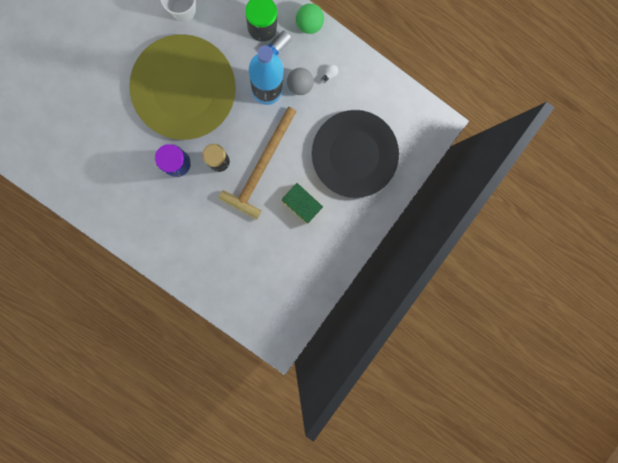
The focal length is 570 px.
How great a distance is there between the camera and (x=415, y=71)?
92.91 inches

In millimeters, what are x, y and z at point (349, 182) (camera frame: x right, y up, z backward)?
(102, 125, -1439)

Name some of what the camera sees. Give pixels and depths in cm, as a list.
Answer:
- bottle (266, 76): 121.3 cm
- bulb (329, 73): 141.4 cm
- ball (300, 81): 137.1 cm

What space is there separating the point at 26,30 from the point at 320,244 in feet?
2.945

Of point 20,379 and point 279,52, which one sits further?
point 20,379

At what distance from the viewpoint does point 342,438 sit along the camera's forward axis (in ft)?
7.715

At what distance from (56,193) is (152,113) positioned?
0.311m

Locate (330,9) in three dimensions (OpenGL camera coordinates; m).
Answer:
(0.089, 0.913, -2.337)

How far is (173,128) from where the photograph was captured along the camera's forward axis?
140.6 centimetres

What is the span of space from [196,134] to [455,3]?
148.9 centimetres

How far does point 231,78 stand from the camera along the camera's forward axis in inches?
55.50

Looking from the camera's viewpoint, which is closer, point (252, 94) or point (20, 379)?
point (252, 94)

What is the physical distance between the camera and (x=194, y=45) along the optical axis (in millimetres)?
1407

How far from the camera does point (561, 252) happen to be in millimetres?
2404

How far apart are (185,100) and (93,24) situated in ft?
0.964

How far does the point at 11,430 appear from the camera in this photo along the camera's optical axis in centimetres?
226.9

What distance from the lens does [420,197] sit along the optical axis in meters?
1.661

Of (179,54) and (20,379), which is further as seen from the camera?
(20,379)
